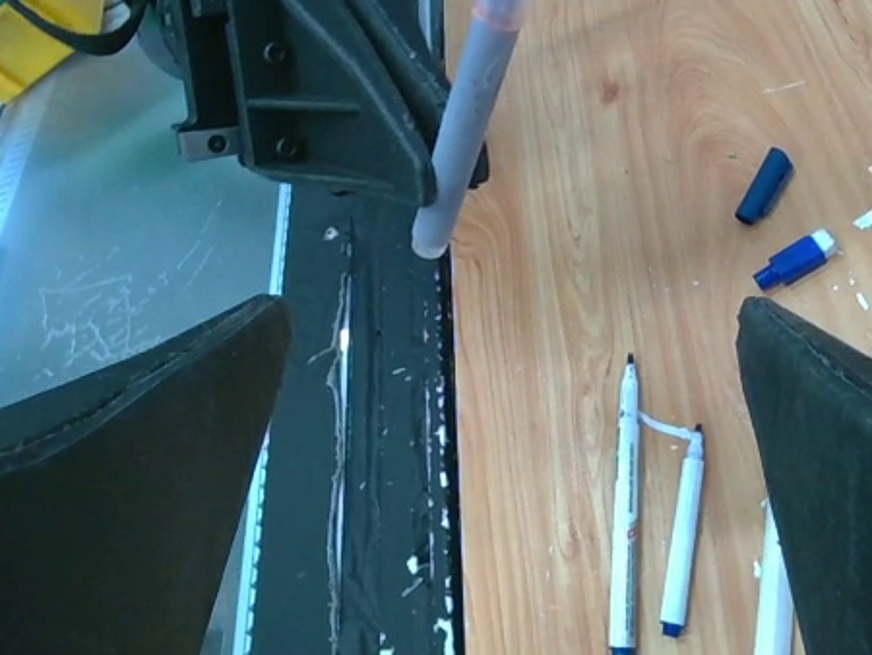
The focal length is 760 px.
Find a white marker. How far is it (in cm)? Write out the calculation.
Pixel: (675, 599)
Endpoints: (671, 636), (696, 427)
Size in the image = sqrt((696 - 671)^2 + (636 - 427)^2) = 210 px
Actual size ≈ 8.5 cm
Depth = focal length * actual size / size in the image = 760 * 8.5 / 210 = 30.8 cm
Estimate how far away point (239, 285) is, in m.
0.520
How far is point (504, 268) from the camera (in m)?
0.435
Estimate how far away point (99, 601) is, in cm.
8.7
